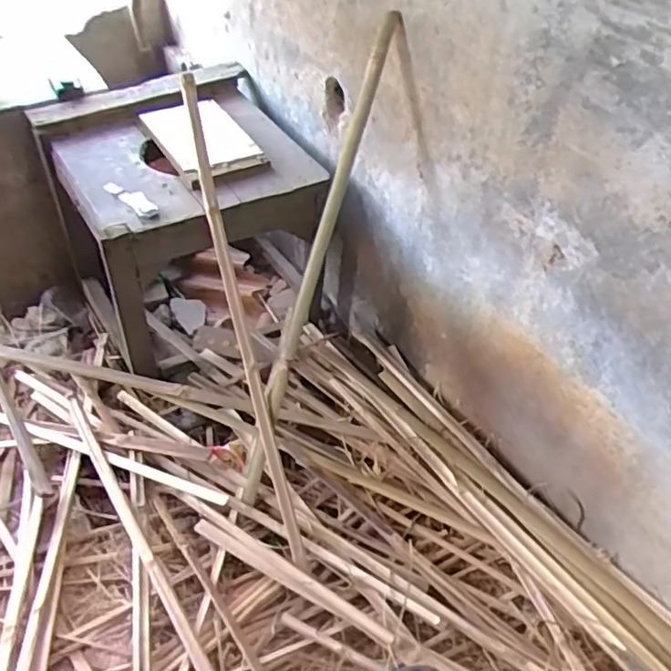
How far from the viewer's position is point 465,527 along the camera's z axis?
3.324 ft

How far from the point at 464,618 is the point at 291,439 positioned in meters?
0.408

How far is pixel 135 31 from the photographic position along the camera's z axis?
1361 mm

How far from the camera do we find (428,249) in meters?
1.056

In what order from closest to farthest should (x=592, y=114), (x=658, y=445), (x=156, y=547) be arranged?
1. (x=592, y=114)
2. (x=658, y=445)
3. (x=156, y=547)

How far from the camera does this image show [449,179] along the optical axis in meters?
0.924

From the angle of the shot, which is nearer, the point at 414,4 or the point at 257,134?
the point at 414,4

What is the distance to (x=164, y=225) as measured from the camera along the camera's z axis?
0.971 meters

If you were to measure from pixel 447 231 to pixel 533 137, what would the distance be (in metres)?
0.239

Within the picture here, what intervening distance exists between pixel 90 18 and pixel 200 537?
3.466ft

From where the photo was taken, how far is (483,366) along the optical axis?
1060mm

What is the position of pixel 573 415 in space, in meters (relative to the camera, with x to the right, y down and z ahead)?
(0.354, 0.118, 0.922)

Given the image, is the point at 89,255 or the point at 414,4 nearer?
the point at 414,4

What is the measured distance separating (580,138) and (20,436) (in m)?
0.993

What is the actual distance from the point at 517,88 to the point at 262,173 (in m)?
0.485

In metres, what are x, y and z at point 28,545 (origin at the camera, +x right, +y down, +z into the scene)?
(-0.491, 0.336, 0.994)

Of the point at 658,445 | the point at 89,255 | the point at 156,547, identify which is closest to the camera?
the point at 658,445

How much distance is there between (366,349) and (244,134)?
47.5 cm

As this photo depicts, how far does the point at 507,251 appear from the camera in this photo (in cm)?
89.6

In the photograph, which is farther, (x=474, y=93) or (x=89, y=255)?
(x=89, y=255)

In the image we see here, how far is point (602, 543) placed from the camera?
980 mm

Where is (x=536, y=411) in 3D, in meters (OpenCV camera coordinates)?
(0.321, 0.122, 0.992)

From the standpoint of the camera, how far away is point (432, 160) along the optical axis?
93.2 centimetres
